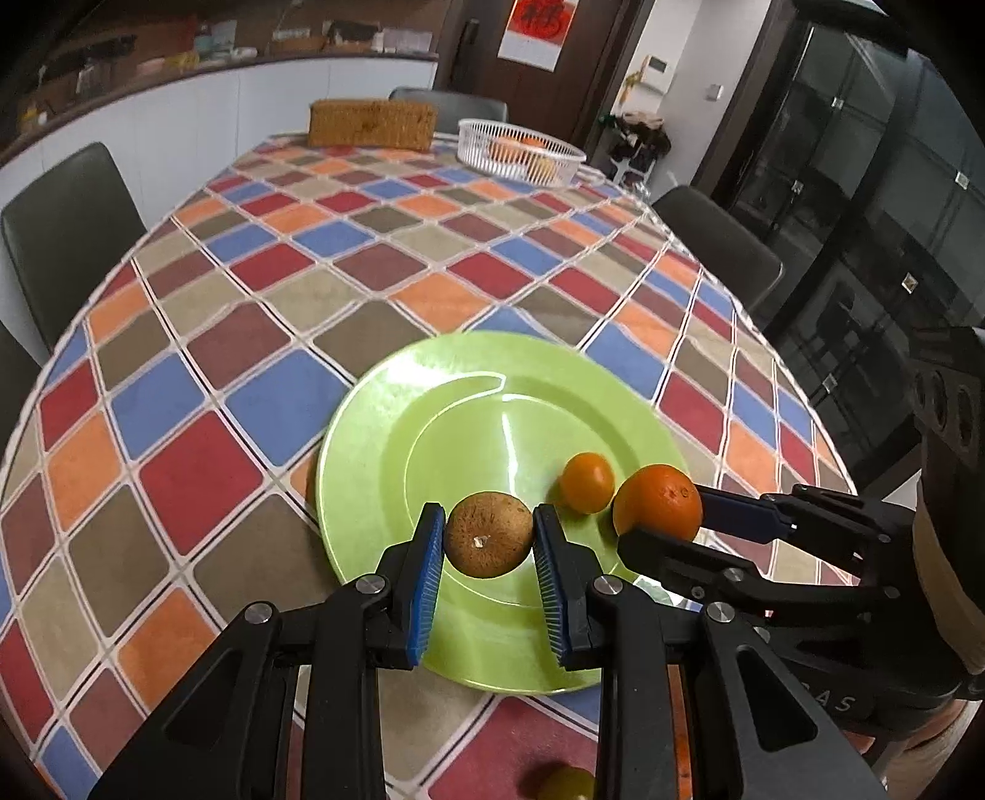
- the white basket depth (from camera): 53.9cm
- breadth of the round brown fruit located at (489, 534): 2.5cm
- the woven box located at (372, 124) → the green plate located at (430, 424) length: 67.5cm
